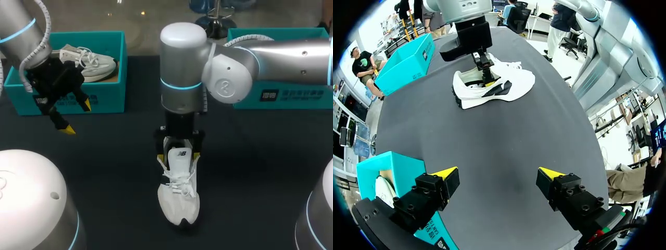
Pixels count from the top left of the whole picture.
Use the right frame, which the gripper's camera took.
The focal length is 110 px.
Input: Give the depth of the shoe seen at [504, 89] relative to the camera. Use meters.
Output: 0.324
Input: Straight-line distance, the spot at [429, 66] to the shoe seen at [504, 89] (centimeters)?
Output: 44.7
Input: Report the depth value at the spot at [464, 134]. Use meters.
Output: 0.313
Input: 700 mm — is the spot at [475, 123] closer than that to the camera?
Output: Yes.
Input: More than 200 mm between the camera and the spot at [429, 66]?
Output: Yes.
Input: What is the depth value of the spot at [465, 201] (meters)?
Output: 0.241
